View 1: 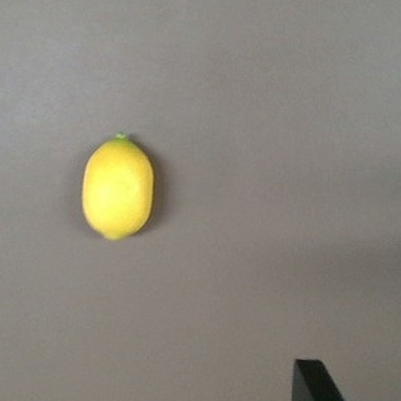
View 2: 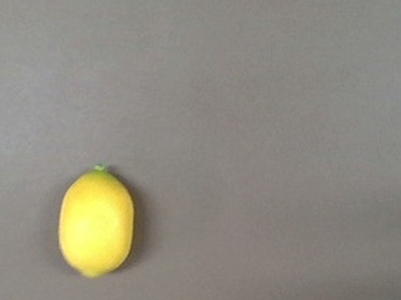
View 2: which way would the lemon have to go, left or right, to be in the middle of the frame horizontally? right
